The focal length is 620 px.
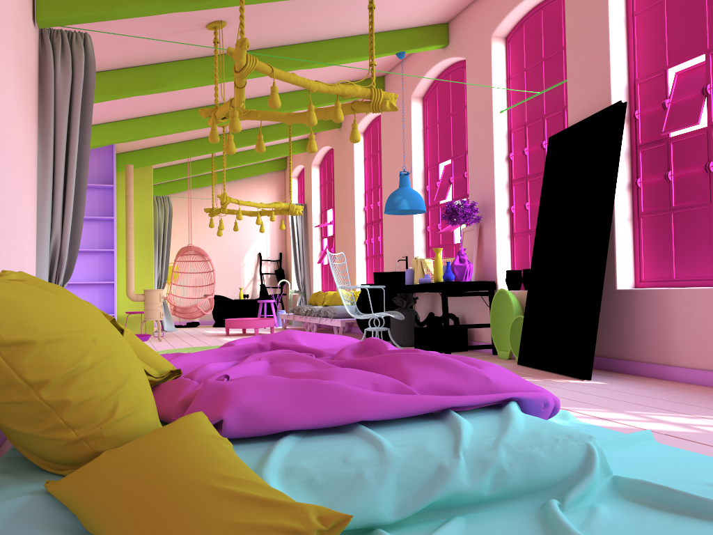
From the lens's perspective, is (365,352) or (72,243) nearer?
(365,352)

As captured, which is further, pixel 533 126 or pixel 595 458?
pixel 533 126

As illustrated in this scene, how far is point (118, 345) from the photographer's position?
1.93 meters

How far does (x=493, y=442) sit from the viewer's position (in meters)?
2.08

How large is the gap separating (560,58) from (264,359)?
491cm

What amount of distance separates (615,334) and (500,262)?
188cm

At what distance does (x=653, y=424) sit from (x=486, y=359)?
3.22 m

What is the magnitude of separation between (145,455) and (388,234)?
8.22m

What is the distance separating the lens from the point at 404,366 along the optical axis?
2.51m

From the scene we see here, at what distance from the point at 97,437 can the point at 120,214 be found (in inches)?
399

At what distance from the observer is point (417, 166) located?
888 centimetres

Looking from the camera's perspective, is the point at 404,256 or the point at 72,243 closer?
the point at 72,243

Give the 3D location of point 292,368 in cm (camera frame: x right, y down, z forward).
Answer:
(-28, 40, 264)

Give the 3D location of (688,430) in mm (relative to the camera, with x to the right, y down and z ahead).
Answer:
(1650, 773, 3070)

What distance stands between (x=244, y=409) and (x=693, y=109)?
4.35 meters

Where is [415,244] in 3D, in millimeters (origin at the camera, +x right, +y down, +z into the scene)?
(841, -425, 8825)

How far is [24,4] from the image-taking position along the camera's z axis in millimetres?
3953

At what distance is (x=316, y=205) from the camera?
530 inches

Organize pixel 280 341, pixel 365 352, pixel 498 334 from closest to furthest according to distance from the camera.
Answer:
pixel 365 352, pixel 280 341, pixel 498 334

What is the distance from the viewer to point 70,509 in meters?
1.54

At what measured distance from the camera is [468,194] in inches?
308

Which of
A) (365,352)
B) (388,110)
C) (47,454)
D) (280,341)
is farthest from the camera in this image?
(388,110)

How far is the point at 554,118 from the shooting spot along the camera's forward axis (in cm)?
629
